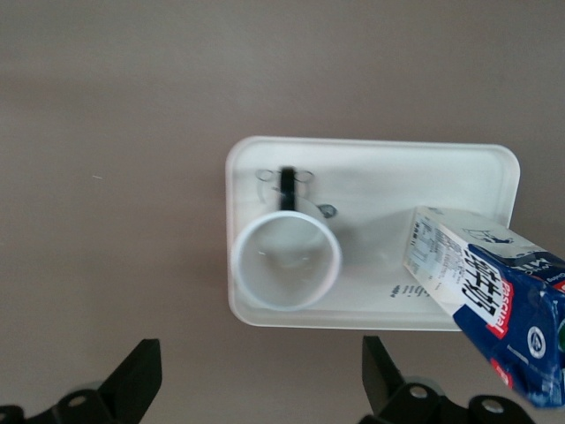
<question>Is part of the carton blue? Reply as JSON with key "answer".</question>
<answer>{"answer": "yes"}</answer>
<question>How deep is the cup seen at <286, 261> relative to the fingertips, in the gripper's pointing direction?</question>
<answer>22.5 cm</answer>
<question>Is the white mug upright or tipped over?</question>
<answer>Upright</answer>
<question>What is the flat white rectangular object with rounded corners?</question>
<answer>A tray</answer>
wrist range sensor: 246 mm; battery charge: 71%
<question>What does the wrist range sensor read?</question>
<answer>The wrist range sensor reads 246 mm.</answer>
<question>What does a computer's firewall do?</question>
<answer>A firewall monitors network traffic and blocks connections that its rules don't allow.</answer>
